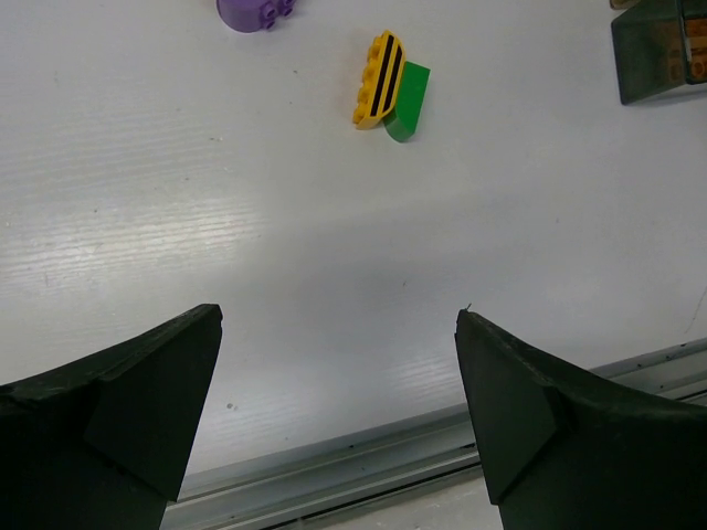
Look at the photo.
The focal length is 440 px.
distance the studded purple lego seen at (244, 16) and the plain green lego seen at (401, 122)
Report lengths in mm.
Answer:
125 mm.
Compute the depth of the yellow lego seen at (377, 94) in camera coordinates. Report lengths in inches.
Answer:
11.7 in.
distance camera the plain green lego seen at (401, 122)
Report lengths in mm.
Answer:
303 mm.
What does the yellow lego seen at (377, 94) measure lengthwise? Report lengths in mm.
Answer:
65 mm.
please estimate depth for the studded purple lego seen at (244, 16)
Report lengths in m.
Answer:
0.285 m.
